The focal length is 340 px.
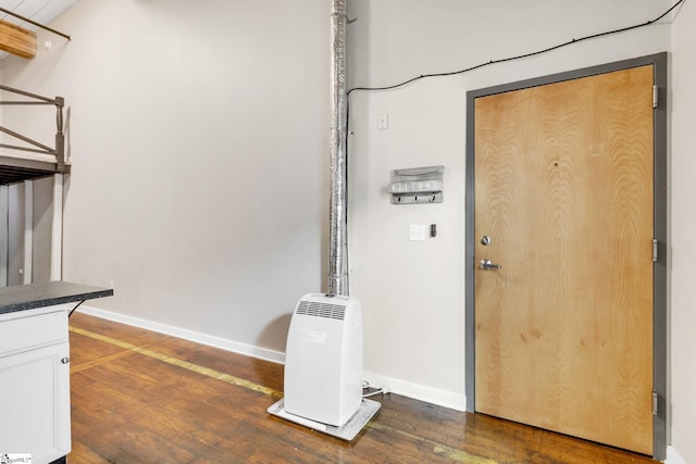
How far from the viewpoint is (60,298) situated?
150cm

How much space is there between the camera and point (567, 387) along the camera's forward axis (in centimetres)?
201

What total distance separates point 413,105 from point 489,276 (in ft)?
4.26

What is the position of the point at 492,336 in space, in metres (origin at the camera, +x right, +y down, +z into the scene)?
(0.94, 0.68, 2.21)

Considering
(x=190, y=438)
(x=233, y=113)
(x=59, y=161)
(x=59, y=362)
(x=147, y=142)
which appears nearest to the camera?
(x=59, y=362)

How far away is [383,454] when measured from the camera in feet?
6.02

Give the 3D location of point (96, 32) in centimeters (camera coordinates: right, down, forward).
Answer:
(-340, -270, 460)

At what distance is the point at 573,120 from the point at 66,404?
9.95 ft

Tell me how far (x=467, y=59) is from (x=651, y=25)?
940 millimetres

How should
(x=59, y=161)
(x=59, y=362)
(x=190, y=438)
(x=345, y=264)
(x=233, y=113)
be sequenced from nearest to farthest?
1. (x=59, y=362)
2. (x=190, y=438)
3. (x=345, y=264)
4. (x=233, y=113)
5. (x=59, y=161)

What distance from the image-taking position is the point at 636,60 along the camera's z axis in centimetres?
182

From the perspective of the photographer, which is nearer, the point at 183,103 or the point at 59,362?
the point at 59,362

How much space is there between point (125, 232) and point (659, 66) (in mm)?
5037

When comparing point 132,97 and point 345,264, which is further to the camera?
point 132,97

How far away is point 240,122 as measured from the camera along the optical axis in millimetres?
3303

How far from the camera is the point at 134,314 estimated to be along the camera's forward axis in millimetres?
4105

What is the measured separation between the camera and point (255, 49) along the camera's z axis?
3203mm

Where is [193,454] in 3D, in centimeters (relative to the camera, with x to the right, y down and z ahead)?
(-83, 120, 183)

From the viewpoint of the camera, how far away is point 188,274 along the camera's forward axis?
3.65m

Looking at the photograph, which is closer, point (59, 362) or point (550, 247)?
point (59, 362)

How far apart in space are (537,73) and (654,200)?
96 cm

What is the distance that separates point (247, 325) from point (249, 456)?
154cm

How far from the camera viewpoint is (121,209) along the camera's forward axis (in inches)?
166
